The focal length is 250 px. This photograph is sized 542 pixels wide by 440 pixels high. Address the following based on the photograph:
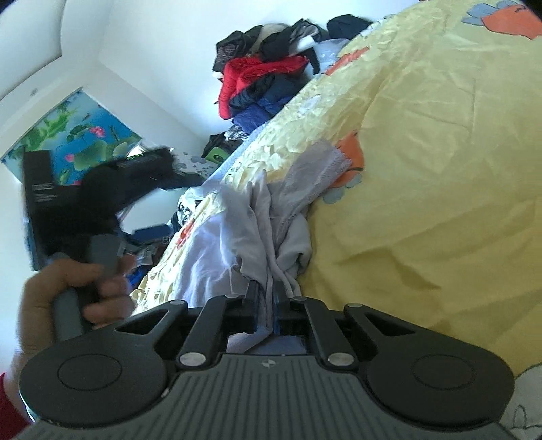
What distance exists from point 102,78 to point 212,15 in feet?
5.508

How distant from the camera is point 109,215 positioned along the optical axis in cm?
19.0

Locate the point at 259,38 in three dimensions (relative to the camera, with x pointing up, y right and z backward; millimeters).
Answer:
(1293, -54, -1388)

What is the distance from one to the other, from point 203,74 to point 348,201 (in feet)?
8.262

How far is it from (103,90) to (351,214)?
128.45 inches

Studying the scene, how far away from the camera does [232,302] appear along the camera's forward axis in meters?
0.095

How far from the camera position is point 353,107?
0.227 metres

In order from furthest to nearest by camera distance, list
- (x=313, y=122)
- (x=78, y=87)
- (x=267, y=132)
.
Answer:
1. (x=78, y=87)
2. (x=267, y=132)
3. (x=313, y=122)

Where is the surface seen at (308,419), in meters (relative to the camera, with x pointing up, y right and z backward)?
(-0.037, 0.008, -0.038)

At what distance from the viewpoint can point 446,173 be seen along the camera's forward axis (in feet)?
0.304

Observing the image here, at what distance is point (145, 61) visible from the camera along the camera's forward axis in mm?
2119

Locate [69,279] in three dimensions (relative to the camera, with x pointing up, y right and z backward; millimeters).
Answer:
(-39, -148, -143)

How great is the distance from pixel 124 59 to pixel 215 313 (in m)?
3.317

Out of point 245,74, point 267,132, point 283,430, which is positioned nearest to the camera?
point 283,430

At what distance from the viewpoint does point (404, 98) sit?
0.510ft

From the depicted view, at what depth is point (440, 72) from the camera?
13.1cm

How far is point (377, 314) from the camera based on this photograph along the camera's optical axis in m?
0.080

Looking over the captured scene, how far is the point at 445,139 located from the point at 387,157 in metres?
0.041

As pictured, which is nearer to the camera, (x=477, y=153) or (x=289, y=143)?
(x=477, y=153)

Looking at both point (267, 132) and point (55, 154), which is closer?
point (267, 132)

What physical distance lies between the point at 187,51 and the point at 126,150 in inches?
46.16

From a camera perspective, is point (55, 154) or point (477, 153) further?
point (55, 154)

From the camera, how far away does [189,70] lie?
2.086m
